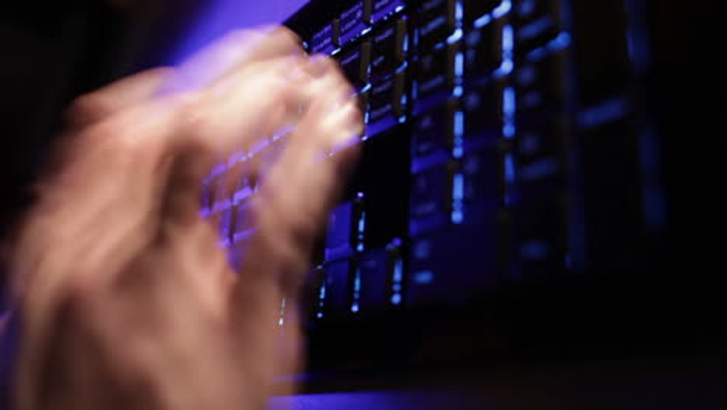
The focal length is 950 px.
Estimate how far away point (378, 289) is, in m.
0.325
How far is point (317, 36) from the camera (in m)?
0.419
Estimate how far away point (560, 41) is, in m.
0.286
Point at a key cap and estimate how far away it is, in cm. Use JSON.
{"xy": [452, 266], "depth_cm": 29.9}
